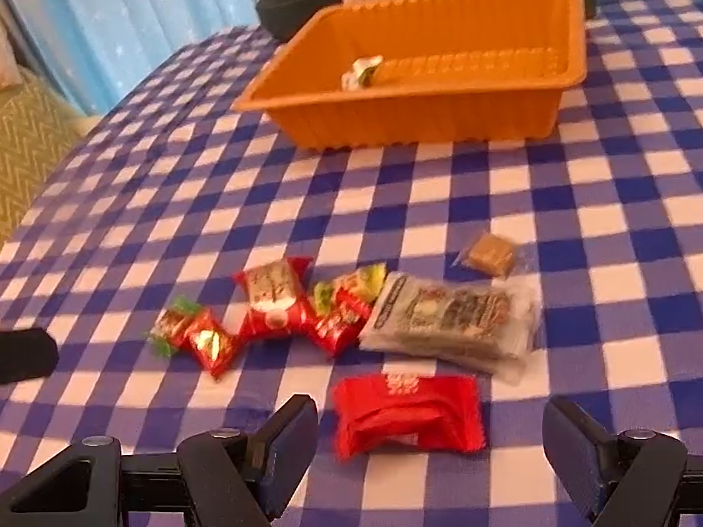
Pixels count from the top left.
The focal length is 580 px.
**Tell me how long the red candy packet @ 424,412 is, end to end.**
63 millimetres

**will need to grip the red candy packet @ 424,412, how wide is it**
32 millimetres

**From this vantage point, how far off is the red candy packet @ 424,412?**
244 millimetres

